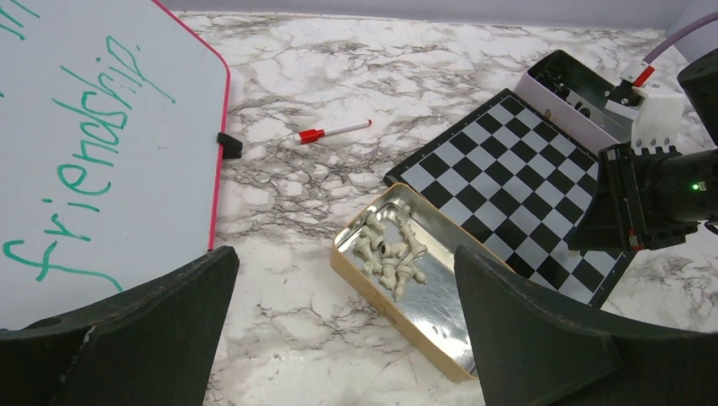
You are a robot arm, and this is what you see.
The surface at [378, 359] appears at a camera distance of 364 mm.
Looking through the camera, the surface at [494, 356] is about 106 mm away.
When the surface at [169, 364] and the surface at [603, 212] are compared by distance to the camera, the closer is the surface at [169, 364].
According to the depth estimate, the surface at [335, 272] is 402 mm from the camera.
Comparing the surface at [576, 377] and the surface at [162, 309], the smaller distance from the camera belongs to the surface at [576, 377].
